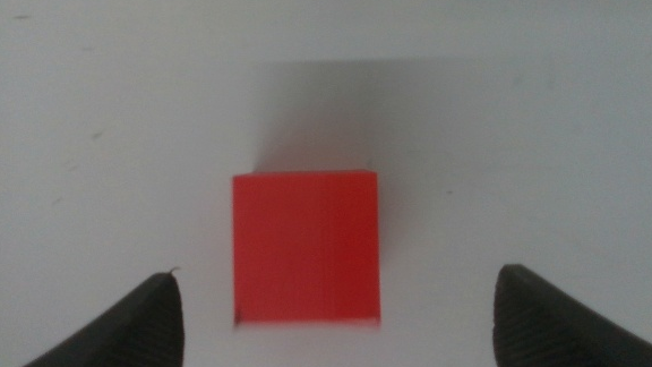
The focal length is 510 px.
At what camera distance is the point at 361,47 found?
9.13 inches

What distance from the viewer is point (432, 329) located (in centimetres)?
23.5

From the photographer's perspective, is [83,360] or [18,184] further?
[18,184]

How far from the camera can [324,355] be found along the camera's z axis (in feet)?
0.771

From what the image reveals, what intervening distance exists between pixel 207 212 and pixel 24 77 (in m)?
0.103

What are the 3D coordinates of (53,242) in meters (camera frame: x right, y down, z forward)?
(-0.123, 0.027, 0.232)

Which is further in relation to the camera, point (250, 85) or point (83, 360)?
point (250, 85)

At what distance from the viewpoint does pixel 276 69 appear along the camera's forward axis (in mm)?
231

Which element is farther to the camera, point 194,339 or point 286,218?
point 194,339

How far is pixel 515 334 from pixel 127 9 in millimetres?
209

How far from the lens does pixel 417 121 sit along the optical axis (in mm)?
233

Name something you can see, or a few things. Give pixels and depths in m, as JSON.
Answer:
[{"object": "red cube", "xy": [307, 246], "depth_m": 0.179}]

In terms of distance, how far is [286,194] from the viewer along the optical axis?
0.180 meters

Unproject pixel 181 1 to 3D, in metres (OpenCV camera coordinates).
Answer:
(-0.065, -0.082, 0.230)

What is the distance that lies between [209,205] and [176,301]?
4.62 inches

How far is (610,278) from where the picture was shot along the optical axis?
0.234 meters

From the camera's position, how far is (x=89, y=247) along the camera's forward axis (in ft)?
0.761

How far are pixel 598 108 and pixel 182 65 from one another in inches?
7.40
